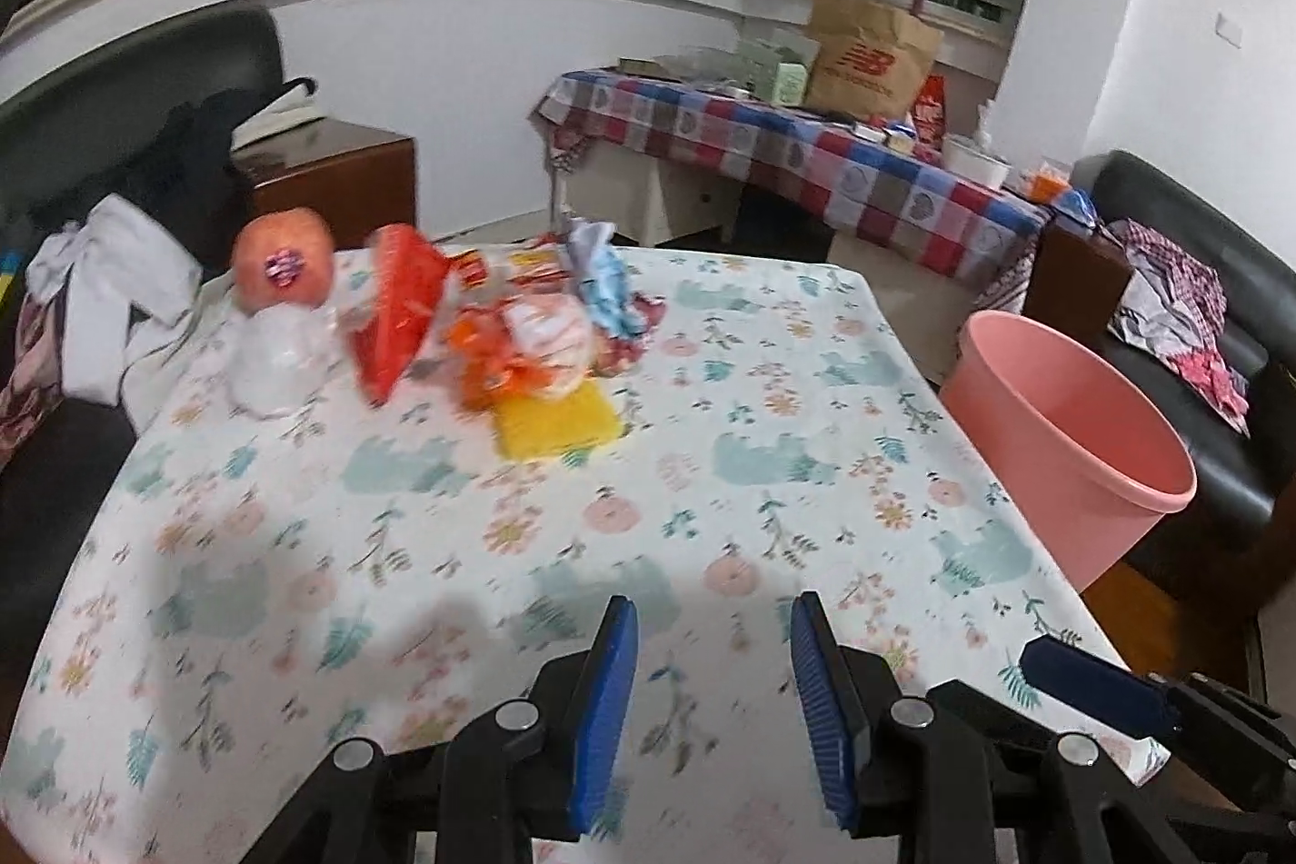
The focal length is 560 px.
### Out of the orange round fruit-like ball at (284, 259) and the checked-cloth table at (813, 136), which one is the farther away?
The checked-cloth table, it's more distant.

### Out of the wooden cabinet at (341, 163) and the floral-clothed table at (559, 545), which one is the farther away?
The wooden cabinet, it's more distant.

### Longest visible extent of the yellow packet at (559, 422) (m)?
I'd guess 0.059 m.

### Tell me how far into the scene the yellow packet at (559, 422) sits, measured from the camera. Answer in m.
0.257 m, roughly.

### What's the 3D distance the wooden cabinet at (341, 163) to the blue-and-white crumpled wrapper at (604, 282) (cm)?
Just about 36.1 cm.

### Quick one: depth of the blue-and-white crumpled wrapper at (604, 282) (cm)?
About 28.4 cm from the camera.

